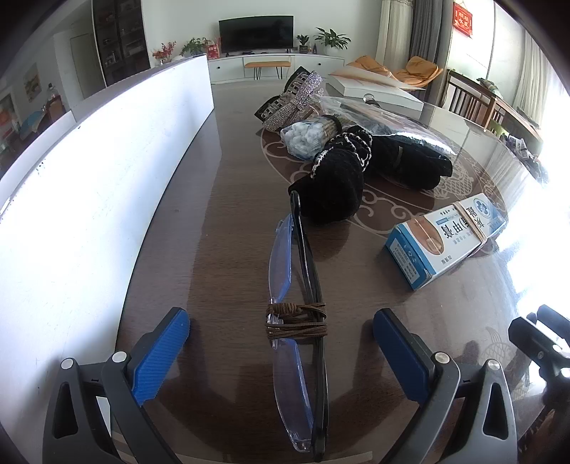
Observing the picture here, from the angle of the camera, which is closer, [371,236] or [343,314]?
[343,314]

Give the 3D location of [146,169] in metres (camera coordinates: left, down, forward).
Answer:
(0.105, -0.063, 0.143)

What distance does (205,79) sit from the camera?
0.24m

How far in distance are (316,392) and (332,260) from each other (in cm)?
8.1

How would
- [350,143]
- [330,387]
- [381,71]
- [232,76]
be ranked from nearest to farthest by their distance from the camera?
[330,387] → [350,143] → [381,71] → [232,76]

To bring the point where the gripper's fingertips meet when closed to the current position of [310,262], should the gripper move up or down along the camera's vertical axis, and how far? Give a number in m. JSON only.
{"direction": "up", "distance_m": 0.026}

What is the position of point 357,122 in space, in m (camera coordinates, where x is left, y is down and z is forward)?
(-0.068, -0.109, 0.161)

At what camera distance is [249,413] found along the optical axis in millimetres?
88

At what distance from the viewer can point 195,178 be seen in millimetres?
190

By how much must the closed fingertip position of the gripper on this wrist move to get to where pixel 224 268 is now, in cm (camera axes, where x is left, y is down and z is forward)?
(3.5, -2.2, 0.6)

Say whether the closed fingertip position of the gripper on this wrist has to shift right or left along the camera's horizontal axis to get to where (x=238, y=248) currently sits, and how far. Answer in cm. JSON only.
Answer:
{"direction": "left", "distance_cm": 2.7}

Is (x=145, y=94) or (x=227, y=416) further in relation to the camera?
(x=145, y=94)

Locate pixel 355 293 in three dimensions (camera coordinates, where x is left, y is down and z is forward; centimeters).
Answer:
(-4.6, 2.8, 12.5)

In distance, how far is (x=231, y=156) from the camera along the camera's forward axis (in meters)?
0.21

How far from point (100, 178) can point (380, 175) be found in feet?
0.75

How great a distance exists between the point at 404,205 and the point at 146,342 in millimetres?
207

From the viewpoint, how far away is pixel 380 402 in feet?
0.29

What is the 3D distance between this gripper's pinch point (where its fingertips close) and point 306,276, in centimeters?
2.4

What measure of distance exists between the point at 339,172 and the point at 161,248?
13.1 centimetres

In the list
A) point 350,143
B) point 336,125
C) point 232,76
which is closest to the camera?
point 350,143

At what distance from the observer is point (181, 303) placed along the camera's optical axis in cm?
12.2

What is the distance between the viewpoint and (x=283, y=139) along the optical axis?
18.6cm

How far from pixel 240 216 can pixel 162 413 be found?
143 mm

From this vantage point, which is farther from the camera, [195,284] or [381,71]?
[381,71]

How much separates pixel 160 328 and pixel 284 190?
0.14 m

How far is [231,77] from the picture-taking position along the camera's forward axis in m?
2.05

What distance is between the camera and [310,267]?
13.5 cm
